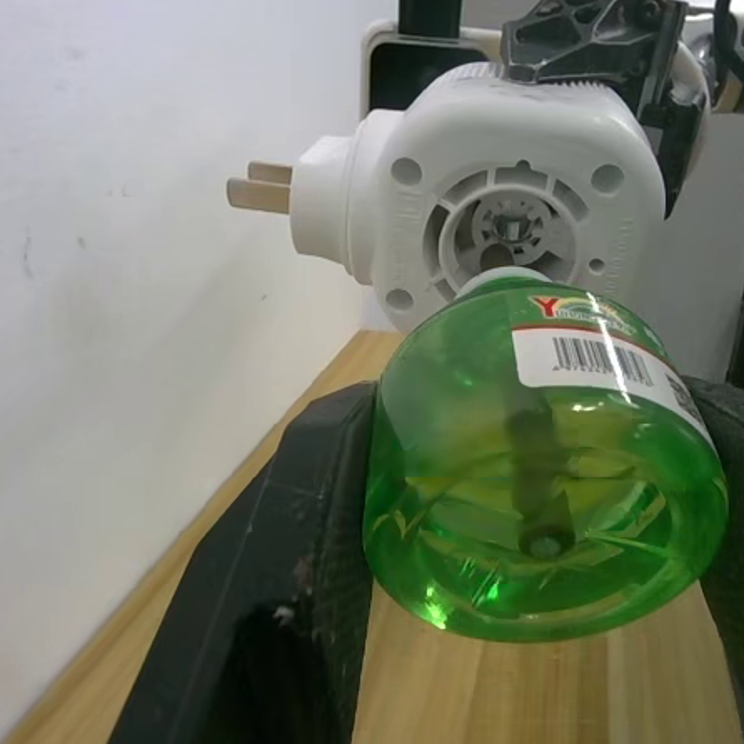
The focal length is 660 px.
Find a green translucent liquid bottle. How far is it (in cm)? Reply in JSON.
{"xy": [547, 501], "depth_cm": 7.4}
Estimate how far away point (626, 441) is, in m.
0.070
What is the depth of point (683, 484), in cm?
7.2
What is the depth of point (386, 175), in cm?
12.5
